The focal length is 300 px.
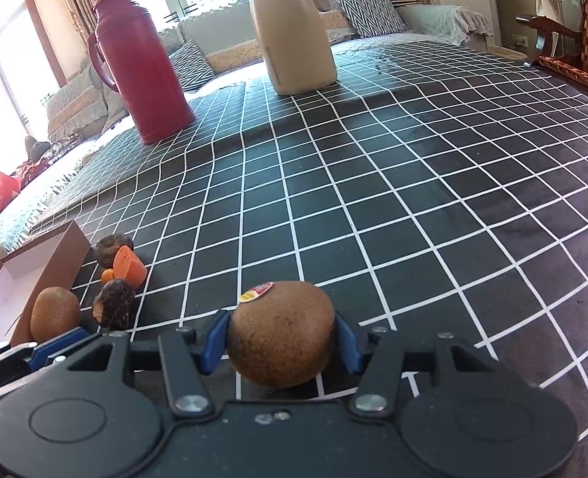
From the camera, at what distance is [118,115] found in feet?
5.652

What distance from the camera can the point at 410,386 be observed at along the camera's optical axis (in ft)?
0.410

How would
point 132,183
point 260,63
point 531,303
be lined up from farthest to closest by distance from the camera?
point 260,63 > point 132,183 > point 531,303

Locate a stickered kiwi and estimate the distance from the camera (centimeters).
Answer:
(284, 331), 11.2 centimeters

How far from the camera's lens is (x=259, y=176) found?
34.6cm

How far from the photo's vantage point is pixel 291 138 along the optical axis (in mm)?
402

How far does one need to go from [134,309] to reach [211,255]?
3.33 inches

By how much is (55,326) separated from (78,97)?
2449 mm

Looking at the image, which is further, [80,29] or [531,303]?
[80,29]

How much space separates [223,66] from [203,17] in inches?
17.48

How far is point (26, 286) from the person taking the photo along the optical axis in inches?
12.34

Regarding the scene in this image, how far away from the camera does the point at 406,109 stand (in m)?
0.381

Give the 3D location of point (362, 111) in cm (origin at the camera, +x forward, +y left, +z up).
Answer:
(40.6, -9.9, 18.5)

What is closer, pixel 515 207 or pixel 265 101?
pixel 515 207

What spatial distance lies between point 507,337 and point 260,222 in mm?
219

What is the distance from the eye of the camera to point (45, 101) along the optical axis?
202.8 cm

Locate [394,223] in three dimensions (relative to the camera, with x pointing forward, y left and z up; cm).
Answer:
(22.5, -7.8, 1.2)

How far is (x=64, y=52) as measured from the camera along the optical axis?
1744 mm
